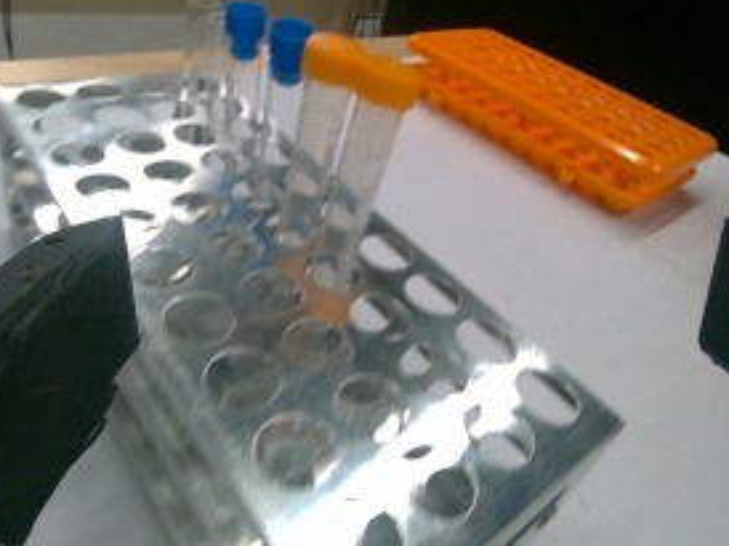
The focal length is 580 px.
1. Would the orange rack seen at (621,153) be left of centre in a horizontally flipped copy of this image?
Yes.
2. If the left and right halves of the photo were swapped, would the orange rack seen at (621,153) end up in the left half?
Yes.
